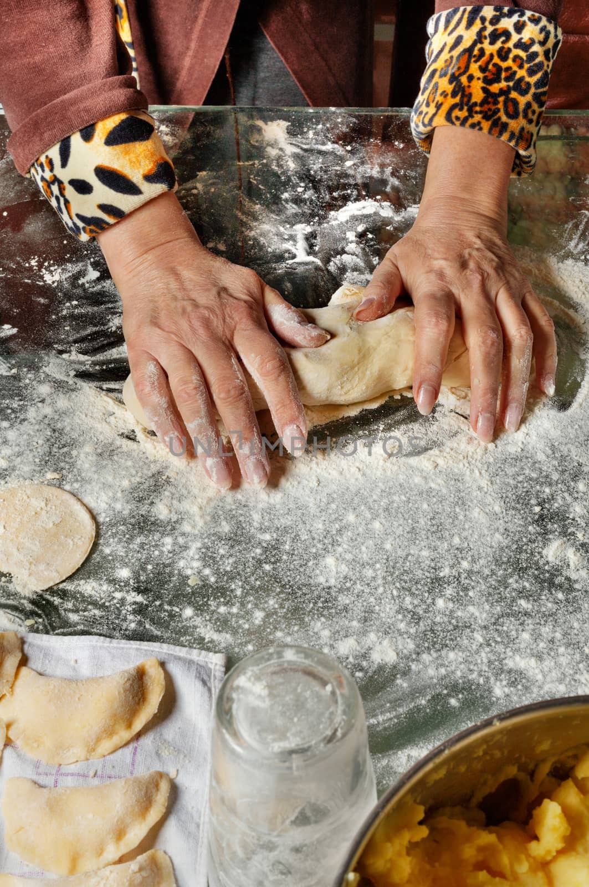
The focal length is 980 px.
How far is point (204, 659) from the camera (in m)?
0.503
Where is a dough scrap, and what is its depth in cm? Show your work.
Position in the image: (351, 357)
Edges: (122, 397), (463, 339)
Apparent size = √((463 − 122)² + (397 − 339)²) = 346 px
Real size ≈ 21.5 cm
Distance from the camera = focal length × real size / apparent size = 980 × 21.5 / 346 = 60.9 cm
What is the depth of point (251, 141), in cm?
81.4
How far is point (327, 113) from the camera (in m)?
0.834
